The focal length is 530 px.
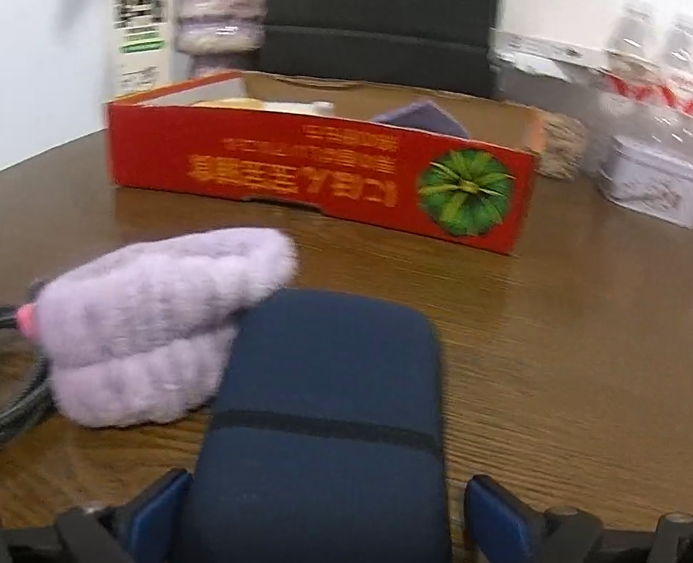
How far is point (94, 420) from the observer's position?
16.4cm

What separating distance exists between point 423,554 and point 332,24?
0.54 meters

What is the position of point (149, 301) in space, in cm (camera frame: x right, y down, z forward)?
(-6.2, 0.5, 16.0)

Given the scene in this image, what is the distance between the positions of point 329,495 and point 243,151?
293 millimetres

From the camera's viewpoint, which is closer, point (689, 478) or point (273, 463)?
point (273, 463)

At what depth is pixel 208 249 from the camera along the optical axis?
19.1 centimetres

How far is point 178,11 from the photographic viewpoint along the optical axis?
0.55 meters

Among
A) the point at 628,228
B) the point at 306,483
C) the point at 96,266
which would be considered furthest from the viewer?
the point at 628,228

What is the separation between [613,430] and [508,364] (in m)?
0.06

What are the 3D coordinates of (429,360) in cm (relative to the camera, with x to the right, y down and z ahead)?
(2.5, 2.4, 16.0)

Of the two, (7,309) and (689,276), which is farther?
(689,276)

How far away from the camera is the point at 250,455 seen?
0.12 meters

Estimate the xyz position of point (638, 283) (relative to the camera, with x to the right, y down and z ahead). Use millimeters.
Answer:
(199, -5, 326)

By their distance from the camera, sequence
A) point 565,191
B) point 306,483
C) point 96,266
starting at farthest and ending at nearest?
point 565,191, point 96,266, point 306,483

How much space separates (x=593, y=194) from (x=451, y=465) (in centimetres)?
41.2

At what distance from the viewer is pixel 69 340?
5.95 inches

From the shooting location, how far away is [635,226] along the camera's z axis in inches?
16.81

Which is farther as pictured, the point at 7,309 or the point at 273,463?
the point at 7,309

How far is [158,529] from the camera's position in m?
0.10

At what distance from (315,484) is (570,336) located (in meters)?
0.19

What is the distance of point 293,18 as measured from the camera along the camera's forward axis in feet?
1.76

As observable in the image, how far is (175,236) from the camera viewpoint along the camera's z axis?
0.33 metres

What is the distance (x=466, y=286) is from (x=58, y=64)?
845mm
